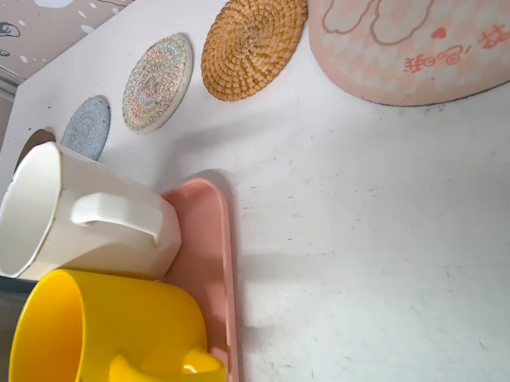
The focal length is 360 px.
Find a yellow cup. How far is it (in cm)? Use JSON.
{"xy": [110, 334], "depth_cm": 18.5}
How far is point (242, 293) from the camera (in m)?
0.248
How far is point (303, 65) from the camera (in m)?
0.266
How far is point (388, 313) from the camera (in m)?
0.188
